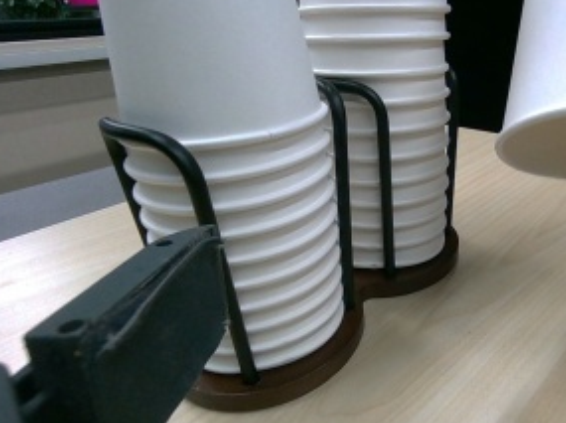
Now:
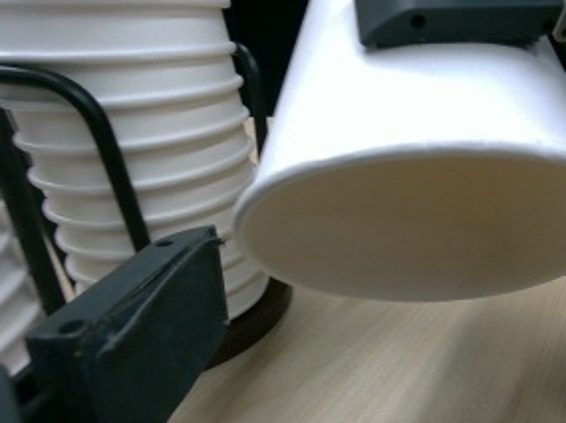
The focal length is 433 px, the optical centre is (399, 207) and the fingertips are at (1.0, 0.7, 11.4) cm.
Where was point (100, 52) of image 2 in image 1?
[386, 71]
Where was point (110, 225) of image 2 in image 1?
[372, 183]
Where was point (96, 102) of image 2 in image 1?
[382, 101]
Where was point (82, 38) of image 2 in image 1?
[378, 62]
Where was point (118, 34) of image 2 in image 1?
[395, 60]
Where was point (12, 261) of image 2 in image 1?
[334, 201]
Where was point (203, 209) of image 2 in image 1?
[419, 179]
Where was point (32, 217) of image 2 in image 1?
[347, 174]
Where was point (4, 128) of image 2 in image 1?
[345, 118]
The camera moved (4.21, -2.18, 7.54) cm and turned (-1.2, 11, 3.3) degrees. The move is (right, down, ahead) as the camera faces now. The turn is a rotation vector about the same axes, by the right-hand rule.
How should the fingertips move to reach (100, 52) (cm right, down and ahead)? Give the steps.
Same point in image 1: (386, 71)
Lens distortion: small
With the camera's turn undone = (386, 71) rotated by (1.2, -11, -3.3) degrees = (292, 61)
Parallax in x = 292 - 100 = 192 px
Pixels from centre = 292 - 399 = -107 px
Depth = (focal length * move right - pixels from centre * move ahead) / parallax = (433 * 4.21 - (-107) * 7.54) / 192 = (1822.93 - (-806.78)) / 192 = 2629.71 / 192 = 13.7 cm
Right of the camera ~ -9.6 cm
Down from the camera ~ -5.0 cm
From the fingertips = (right, down, depth) - fingertips = (-9.6, -5.0, 13.7) - (1.0, 0.7, 11.4) = (-10.6, -5.7, 2.3) cm
If I closed now, would that point be between the fingertips? no
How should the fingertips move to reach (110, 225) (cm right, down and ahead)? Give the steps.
Same point in image 1: (372, 183)
Lens distortion: small
With the camera's turn undone = (372, 183) rotated by (1.2, -11, -3.3) degrees = (285, 177)
Parallax in x = 285 - 110 = 175 px
Pixels from centre = 285 - 399 = -114 px
Depth = (focal length * move right - pixels from centre * move ahead) / parallax = (433 * 4.21 - (-114) * 7.54) / 175 = (1822.93 - (-859.56)) / 175 = 2682.49 / 175 = 15.3 cm
Right of the camera = (x - centre x) * depth / focal length = (110 - 399) * 15.3 / 433 = -10.2 cm
Down from the camera = (y - centre y) * depth / focal length = (225 - 207) * 15.3 / 433 = 0.6 cm
From the fingertips = (right, down, depth) - fingertips = (-10.2, 0.6, 15.3) - (1.0, 0.7, 11.4) = (-11.2, -0.1, 3.9) cm
If I closed now, would that point be between the fingertips? no
